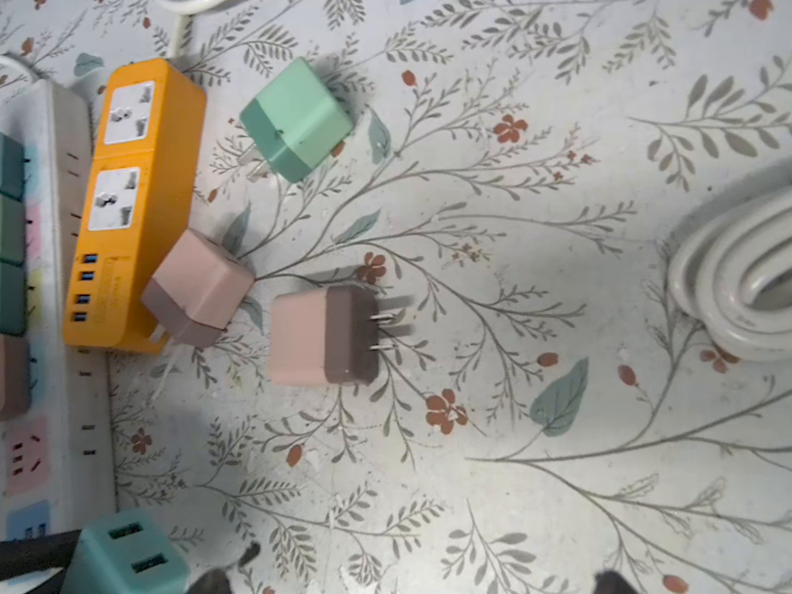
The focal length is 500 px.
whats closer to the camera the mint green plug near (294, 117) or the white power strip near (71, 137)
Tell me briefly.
Should be the mint green plug.

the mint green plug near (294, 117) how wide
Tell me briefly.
Best guess: 0.045 m.

